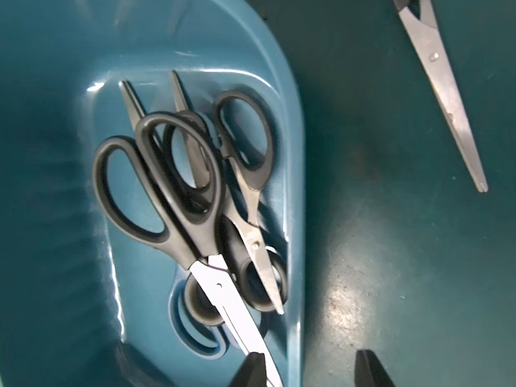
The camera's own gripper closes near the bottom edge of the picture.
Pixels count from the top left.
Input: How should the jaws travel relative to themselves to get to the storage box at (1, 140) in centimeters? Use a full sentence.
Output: The displacement from the fingertips to the storage box at (1, 140) in the end-effector frame is 14.7 cm to the left, 5.6 cm up and 7.5 cm forward.
